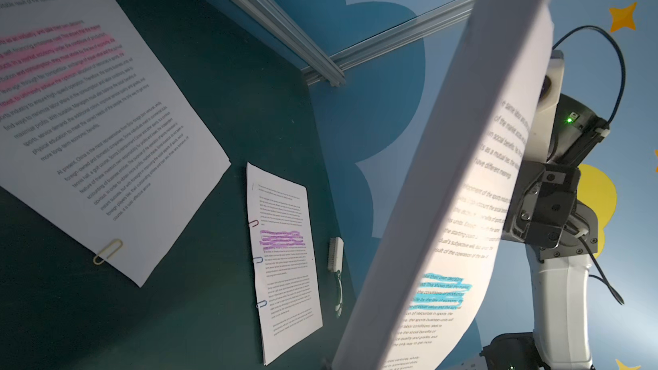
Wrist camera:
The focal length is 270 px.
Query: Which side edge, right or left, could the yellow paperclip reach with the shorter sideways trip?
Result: Left
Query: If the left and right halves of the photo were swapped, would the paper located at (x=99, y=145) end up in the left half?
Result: No
